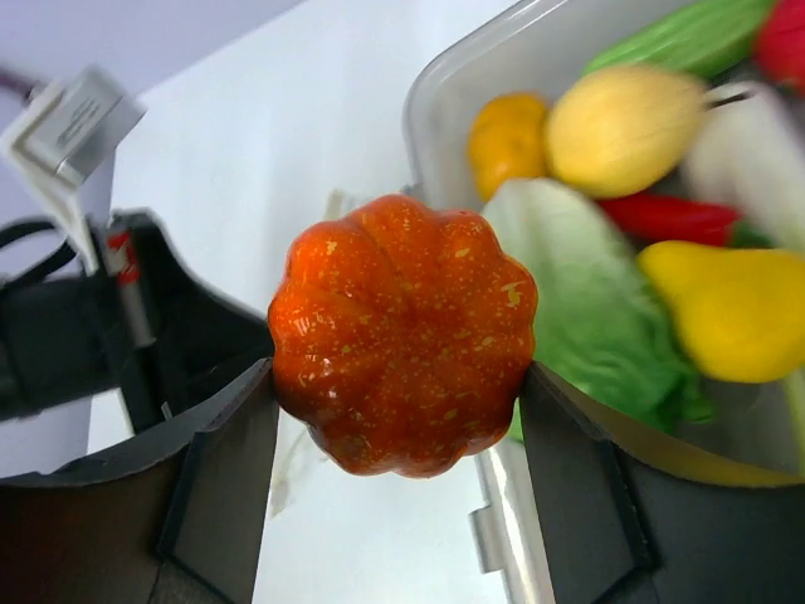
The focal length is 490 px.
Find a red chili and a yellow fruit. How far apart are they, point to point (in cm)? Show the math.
Red chili: at (652, 217), depth ≈ 28.9 cm
Yellow fruit: at (627, 122), depth ≈ 26.7 cm
Offset in the image plane ≈ 5.3 cm
Depth offset = 28.9 - 26.7 = 2.2 cm
Total distance = sqrt(offset in the image plane^2 + depth offset^2) = sqrt(5.3^2 + 2.2^2) = 5.7 cm
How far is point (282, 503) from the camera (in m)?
0.495
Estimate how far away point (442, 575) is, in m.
0.391
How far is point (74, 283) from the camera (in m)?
0.208
